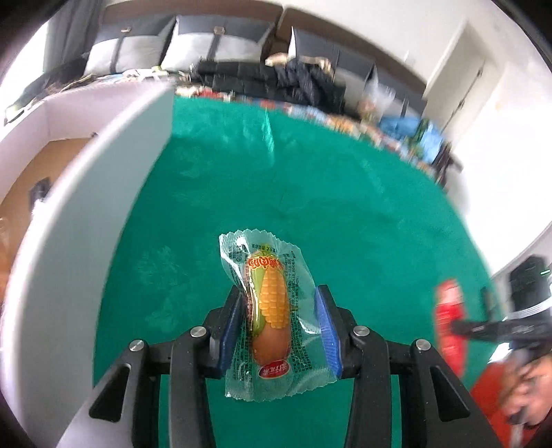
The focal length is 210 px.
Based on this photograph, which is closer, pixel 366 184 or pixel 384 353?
pixel 384 353

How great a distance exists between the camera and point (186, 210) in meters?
0.224

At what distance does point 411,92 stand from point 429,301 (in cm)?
160.0

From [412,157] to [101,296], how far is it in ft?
4.504

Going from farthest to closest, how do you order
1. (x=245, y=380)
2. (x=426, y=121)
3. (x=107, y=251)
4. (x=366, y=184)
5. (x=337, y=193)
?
(x=426, y=121), (x=366, y=184), (x=337, y=193), (x=107, y=251), (x=245, y=380)

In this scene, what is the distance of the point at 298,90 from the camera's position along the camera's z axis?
808 mm

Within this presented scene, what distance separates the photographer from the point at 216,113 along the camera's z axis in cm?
39.3

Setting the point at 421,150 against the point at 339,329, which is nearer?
the point at 339,329

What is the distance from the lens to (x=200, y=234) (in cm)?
21.2

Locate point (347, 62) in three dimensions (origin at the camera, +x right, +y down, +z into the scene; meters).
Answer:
(0.425, -1.076, 0.929)

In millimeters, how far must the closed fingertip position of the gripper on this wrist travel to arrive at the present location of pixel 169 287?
106

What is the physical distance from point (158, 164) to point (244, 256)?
231 mm

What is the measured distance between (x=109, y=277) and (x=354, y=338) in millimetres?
204

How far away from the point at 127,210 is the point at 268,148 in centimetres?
26.1

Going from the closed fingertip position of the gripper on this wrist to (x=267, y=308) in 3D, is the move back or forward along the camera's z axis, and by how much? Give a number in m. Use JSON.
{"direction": "back", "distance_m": 0.032}

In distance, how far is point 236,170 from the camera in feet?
0.962

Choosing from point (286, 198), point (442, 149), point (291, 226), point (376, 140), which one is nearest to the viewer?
point (291, 226)

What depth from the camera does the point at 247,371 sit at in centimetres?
9.0

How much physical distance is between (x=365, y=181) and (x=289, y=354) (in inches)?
15.44

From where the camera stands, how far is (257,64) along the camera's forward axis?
0.756 m

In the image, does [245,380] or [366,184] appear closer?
[245,380]

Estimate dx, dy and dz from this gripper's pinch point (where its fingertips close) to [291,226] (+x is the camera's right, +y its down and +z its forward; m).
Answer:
(0.016, -0.046, 0.129)

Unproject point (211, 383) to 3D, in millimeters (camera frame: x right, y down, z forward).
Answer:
(-54, 117, 133)

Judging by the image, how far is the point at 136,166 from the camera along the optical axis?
7.32 inches

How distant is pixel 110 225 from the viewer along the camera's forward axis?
149 millimetres

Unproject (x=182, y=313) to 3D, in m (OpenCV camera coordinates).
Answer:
(-0.082, 0.066, 0.161)

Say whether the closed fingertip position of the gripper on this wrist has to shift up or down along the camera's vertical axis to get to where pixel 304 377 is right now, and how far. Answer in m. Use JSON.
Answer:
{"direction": "down", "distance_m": 0.041}
